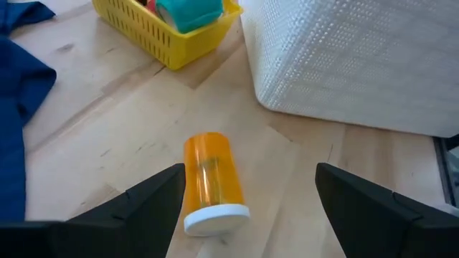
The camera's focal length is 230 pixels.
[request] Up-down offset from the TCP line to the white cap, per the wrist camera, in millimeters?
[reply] down: 45 mm
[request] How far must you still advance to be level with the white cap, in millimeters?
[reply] 20 mm
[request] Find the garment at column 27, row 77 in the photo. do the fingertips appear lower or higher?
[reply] lower
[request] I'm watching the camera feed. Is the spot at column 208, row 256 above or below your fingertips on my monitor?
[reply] below
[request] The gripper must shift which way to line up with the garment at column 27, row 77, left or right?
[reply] left
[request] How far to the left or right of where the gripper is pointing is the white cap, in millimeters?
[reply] left: 20 mm
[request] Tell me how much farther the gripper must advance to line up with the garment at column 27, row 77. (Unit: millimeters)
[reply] 96 mm
